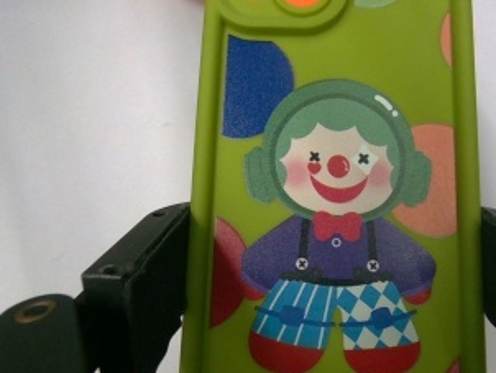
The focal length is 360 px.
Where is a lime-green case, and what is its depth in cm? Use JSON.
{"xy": [335, 283], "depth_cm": 7.8}
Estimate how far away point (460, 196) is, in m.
0.08
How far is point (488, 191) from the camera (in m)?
0.17
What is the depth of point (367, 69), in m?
0.08
